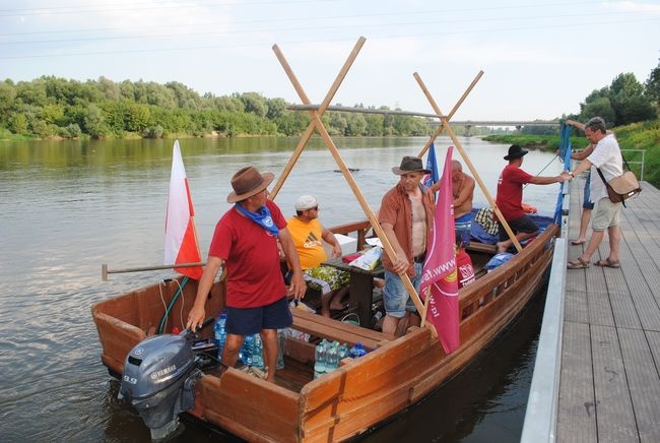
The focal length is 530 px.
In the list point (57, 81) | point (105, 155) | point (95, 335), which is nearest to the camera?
point (95, 335)

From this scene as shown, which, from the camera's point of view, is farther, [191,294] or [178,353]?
[191,294]

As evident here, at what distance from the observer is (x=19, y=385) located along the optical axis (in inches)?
223

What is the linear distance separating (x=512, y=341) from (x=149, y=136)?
215 ft

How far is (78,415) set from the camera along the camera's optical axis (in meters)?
5.14

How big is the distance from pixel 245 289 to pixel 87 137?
6189cm

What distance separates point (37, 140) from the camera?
172ft

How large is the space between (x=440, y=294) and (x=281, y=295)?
1.29m

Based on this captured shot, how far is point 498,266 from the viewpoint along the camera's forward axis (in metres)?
6.60

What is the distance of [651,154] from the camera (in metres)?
20.7

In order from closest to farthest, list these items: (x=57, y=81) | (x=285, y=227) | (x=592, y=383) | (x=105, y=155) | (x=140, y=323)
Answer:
(x=592, y=383) < (x=285, y=227) < (x=140, y=323) < (x=105, y=155) < (x=57, y=81)

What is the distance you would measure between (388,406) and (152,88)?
3154 inches

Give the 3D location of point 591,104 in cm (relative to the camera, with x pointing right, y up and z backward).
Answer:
(2600, 1166, -5238)

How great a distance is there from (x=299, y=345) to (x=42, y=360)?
3.41 meters

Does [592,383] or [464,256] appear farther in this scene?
[464,256]

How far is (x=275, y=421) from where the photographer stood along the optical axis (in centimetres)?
360

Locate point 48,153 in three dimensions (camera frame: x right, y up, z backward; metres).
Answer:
(-19.68, 4.71, -36.78)

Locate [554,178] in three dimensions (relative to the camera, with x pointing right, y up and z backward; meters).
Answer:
(2.66, 0.51, -6.22)

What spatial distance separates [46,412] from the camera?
5.18 meters

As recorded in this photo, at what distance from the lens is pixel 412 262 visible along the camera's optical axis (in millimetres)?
4879

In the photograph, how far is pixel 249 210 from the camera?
3.96 metres

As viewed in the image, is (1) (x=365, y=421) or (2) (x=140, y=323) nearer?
(1) (x=365, y=421)

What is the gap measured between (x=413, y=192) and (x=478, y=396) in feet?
8.36
